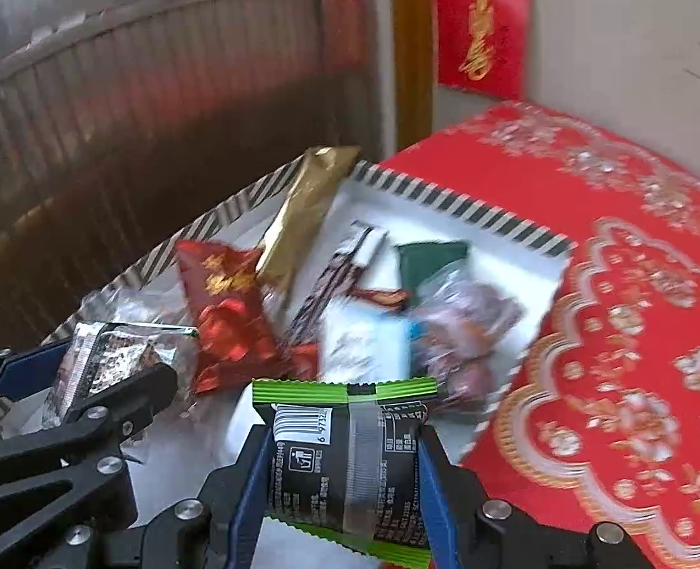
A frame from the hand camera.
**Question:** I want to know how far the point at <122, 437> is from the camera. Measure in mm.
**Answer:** 102 mm

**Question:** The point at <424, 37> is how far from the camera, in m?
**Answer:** 0.596 m

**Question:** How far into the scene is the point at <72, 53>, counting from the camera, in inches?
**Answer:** 10.4 in

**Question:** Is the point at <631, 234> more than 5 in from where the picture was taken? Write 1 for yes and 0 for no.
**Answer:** 1

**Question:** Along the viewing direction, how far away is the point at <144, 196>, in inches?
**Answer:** 16.3 in

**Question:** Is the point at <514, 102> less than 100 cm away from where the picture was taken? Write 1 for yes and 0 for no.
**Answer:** 1

